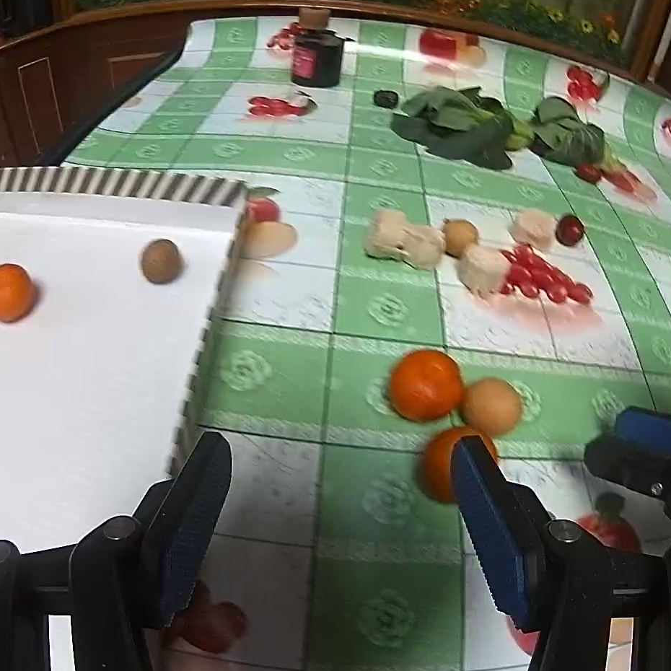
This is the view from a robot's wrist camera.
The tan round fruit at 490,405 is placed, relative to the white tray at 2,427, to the right in this shot.
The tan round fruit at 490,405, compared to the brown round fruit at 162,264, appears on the right side in the image.
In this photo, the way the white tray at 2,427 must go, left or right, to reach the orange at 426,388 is right.
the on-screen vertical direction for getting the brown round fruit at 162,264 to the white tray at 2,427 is down
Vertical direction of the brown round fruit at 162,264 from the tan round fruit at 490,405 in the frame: up
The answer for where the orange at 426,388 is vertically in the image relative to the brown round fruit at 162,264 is down.
